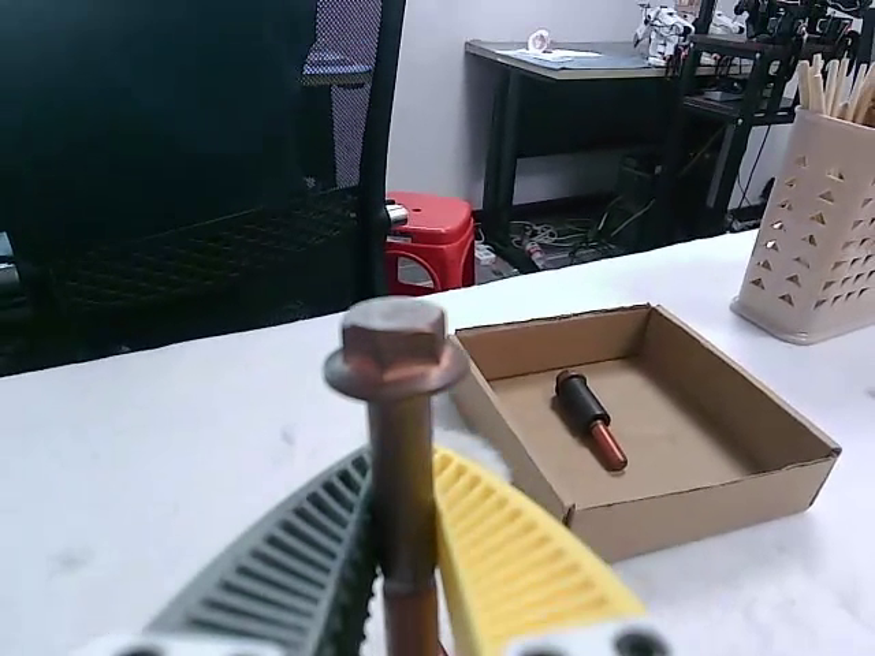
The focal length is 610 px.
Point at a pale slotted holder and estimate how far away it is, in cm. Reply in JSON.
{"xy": [814, 220], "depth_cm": 43.3}
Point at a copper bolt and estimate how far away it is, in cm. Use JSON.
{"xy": [394, 353], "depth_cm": 9.2}
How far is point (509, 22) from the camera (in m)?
2.192
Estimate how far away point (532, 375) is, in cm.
42.0
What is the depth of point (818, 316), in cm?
45.4
